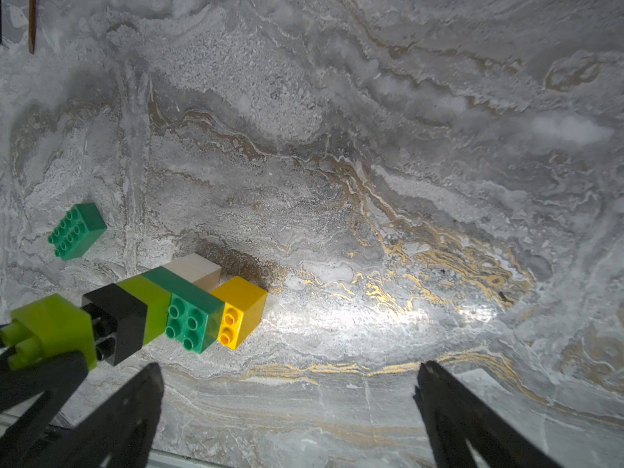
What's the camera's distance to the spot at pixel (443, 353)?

18.6 cm

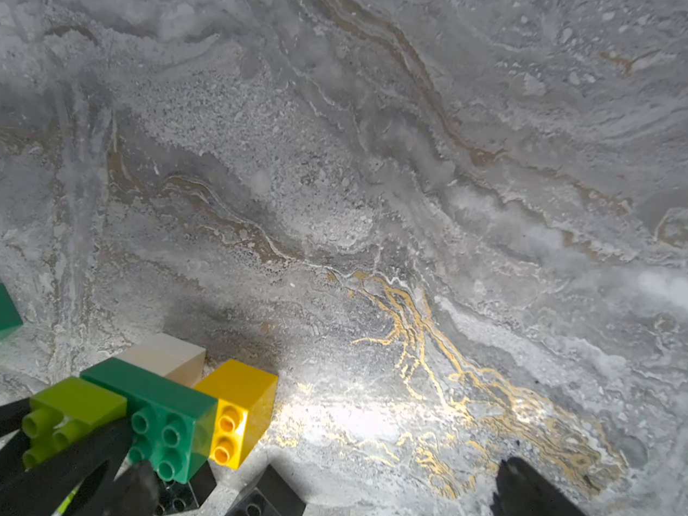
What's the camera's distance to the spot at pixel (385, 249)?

18.7 cm

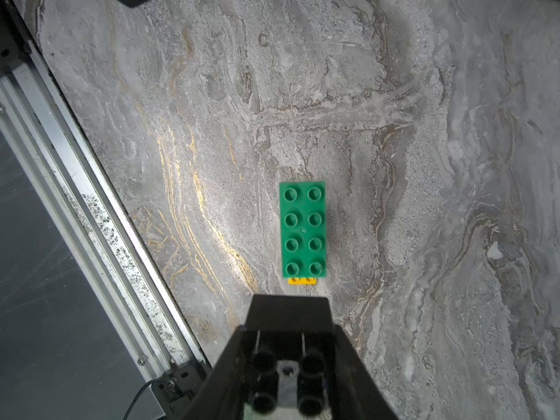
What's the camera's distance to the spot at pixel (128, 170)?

30.2 cm

